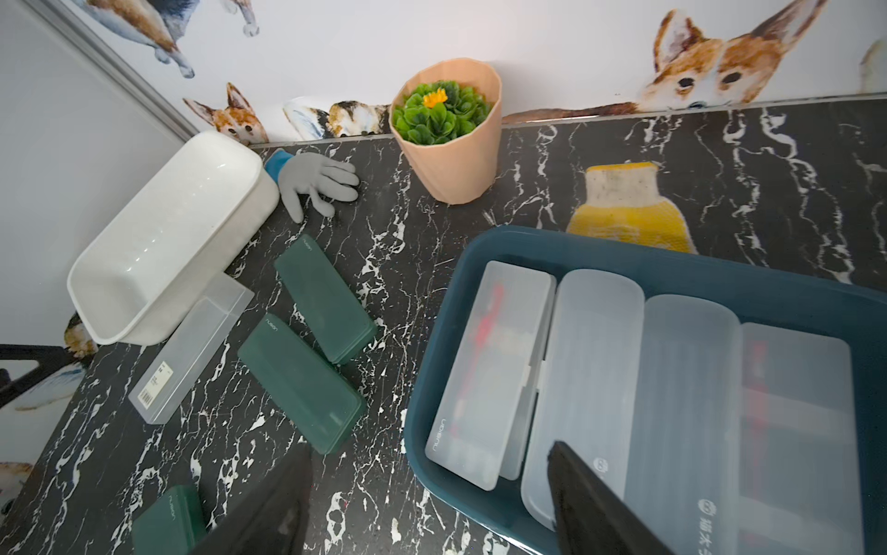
Along where the gripper points, the separation between its tips and the dark blue storage box at pixel [480, 269] is 247 millimeters.
Compared with the fingertips, the dark blue storage box at pixel [480, 269] sits off to the side by 52 millimeters to the right.
